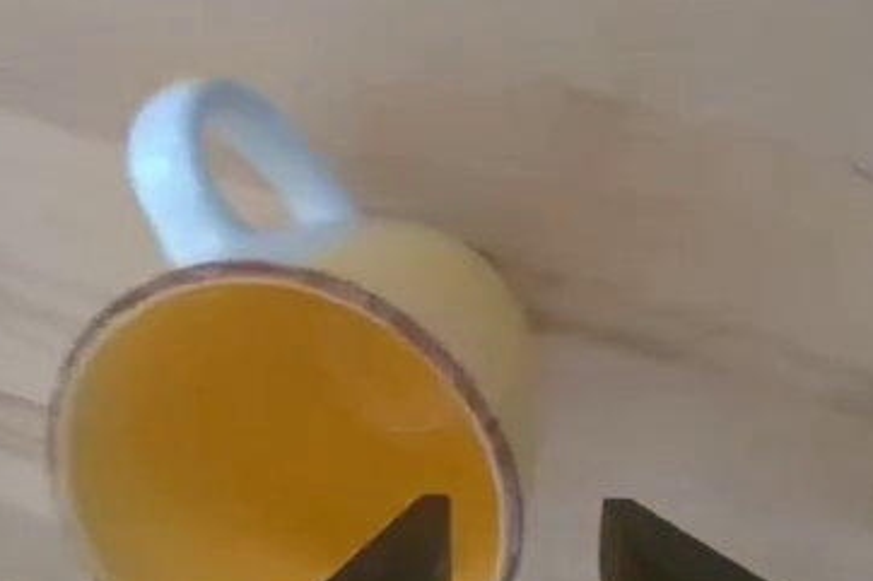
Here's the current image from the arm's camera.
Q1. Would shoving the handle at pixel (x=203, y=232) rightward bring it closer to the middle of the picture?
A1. yes

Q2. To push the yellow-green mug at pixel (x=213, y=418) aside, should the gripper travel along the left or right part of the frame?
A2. left

